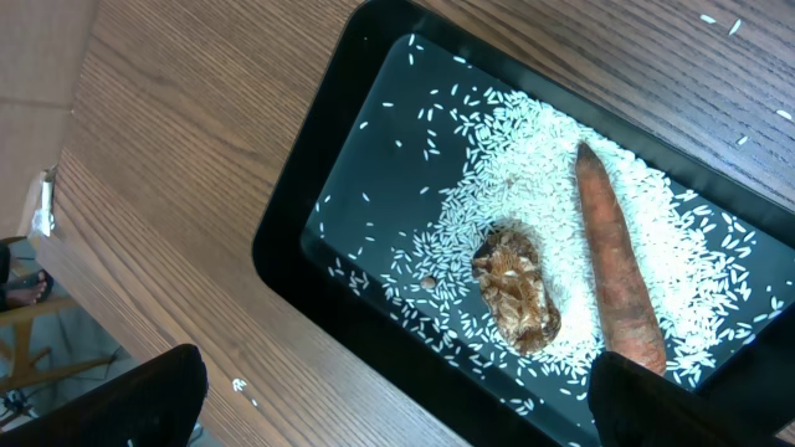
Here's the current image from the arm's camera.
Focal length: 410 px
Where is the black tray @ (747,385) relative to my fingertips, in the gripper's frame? 17.2 centimetres right, 8.6 centimetres down, 7.2 centimetres forward
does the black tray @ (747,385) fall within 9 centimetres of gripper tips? no
